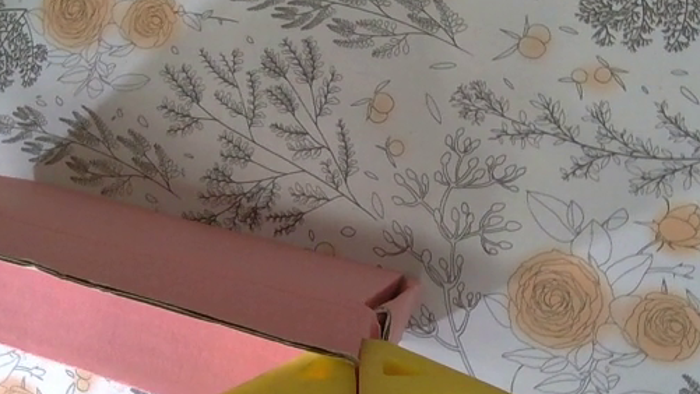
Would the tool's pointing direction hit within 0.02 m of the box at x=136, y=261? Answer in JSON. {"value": false}
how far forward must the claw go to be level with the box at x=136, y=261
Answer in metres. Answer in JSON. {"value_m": 0.025}
